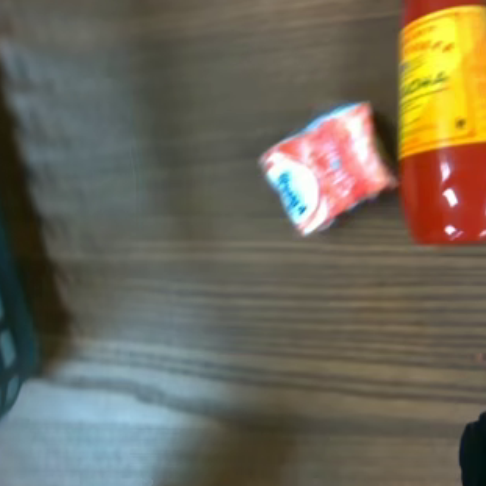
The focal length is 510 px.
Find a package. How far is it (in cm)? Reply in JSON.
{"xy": [325, 166], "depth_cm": 29.6}
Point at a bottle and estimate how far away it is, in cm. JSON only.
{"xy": [460, 160], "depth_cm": 25.9}
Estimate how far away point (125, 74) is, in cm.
34.7
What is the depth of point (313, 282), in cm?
33.8
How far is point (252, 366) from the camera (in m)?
0.354
